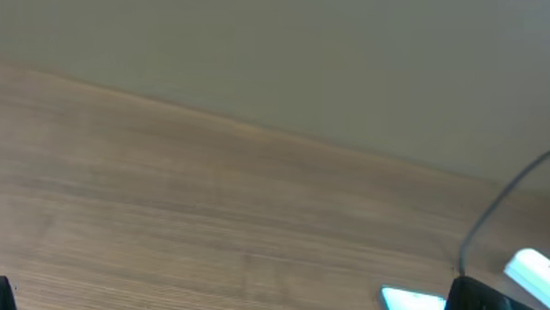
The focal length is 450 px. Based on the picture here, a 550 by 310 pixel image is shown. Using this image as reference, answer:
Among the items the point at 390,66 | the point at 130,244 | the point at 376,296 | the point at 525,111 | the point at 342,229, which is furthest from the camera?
the point at 525,111

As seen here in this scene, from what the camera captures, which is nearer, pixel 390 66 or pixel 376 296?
pixel 376 296

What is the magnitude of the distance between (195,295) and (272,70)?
37.0 centimetres

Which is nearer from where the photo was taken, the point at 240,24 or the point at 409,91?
the point at 240,24

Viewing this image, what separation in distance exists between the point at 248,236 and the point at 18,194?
0.688ft

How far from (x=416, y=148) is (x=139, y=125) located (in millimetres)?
430

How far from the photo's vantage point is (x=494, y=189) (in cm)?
73.7

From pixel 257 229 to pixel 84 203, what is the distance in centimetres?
16.4

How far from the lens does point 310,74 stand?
63.8cm

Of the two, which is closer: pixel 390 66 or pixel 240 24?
pixel 240 24

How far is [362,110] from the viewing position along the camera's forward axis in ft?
2.216

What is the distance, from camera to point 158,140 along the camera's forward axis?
527 mm

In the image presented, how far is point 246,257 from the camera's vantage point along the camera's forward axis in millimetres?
398

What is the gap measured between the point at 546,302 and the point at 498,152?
0.302 meters

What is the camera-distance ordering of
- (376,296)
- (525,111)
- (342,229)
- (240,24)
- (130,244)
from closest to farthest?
(130,244) < (376,296) < (342,229) < (240,24) < (525,111)

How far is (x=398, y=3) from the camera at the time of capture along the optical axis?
0.601 m

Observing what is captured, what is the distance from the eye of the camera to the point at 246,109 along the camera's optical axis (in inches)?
25.72

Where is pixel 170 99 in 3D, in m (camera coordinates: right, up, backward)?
(-0.151, 0.080, -0.631)

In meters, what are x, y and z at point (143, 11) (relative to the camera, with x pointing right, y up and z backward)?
(-0.173, 0.188, -0.566)

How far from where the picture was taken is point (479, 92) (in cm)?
68.3

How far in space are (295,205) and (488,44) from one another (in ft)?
1.235

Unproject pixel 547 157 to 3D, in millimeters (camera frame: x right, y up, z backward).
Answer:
(440, -3, -757)

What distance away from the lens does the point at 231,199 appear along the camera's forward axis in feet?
1.542
